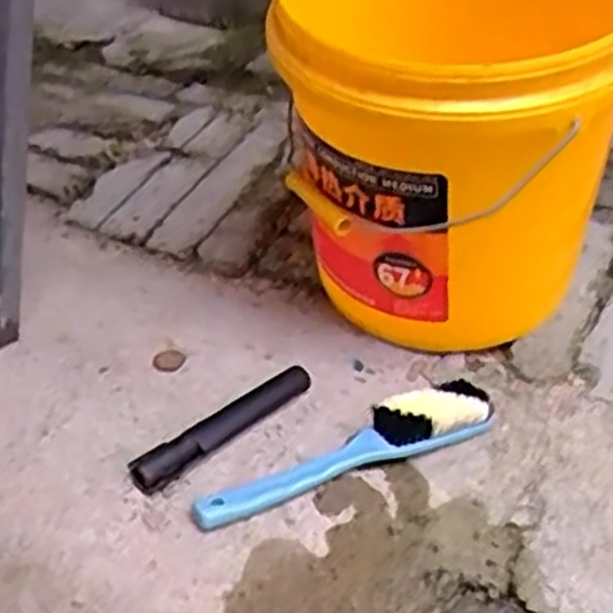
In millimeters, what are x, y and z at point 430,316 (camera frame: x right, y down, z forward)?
(98, 8, 695)

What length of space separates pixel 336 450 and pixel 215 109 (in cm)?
55.0

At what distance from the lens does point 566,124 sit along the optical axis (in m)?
0.559

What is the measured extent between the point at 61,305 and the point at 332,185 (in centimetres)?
27.3

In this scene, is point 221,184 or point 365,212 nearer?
point 365,212

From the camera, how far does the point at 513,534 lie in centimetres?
56.9

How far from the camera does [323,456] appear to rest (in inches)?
24.52

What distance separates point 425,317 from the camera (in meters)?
0.700

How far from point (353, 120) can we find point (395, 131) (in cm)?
2.8

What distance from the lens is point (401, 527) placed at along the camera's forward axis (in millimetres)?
576

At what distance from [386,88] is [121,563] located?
339 mm

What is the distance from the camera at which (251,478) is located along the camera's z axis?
0.613m

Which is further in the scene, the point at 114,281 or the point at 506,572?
the point at 114,281

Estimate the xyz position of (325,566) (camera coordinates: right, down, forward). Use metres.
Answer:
(0.012, 0.165, 0.555)

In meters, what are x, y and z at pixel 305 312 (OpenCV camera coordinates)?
(-0.001, 0.006, 0.776)

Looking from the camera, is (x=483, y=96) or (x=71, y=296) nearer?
(x=483, y=96)

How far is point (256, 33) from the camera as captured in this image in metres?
1.185

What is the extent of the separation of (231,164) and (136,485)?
0.448 meters

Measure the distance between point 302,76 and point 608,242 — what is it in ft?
1.186

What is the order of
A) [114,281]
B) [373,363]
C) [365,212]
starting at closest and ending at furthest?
[365,212], [373,363], [114,281]

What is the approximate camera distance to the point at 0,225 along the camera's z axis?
680mm

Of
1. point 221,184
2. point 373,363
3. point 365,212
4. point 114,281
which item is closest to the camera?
point 365,212

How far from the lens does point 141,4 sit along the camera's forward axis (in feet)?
4.371
